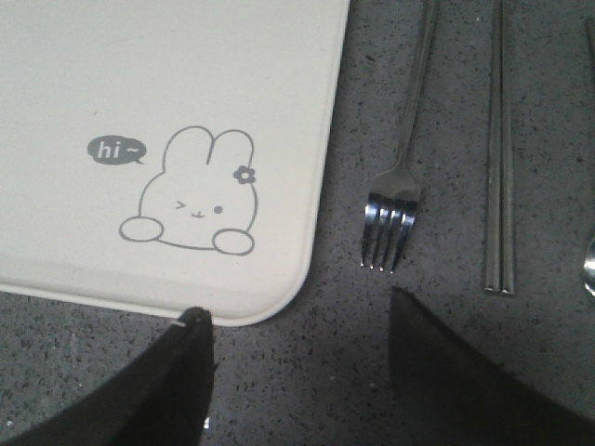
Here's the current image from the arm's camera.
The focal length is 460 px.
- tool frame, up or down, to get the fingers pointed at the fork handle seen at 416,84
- Go up.
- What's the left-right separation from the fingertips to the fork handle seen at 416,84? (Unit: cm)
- I'd say 6.5 centimeters to the right.
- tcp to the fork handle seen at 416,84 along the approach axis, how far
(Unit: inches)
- Something like 6.9 inches.
